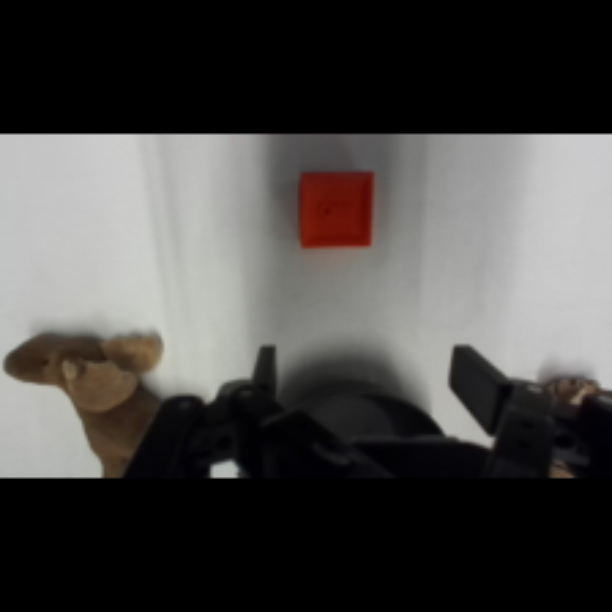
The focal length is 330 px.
Considering the location of the cube at pixel [337, 209], what displacement along the camera's left/right, up/down and forward/back would the brown plush toy at pixel [96, 383] need to reach it? I need it in millimetres. No need to be exact.
Right by 204 mm, up by 142 mm, back by 28 mm
Do you think the cube at pixel [337, 209] is narrow enough for the gripper fingers if they open to 30 mm? True or false?
False
